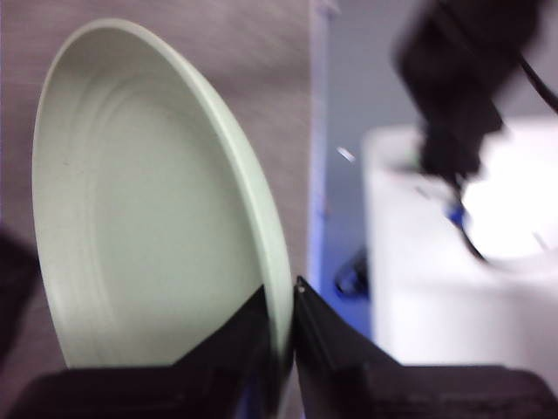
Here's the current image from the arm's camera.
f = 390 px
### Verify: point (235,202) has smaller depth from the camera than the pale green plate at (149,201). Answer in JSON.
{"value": true}

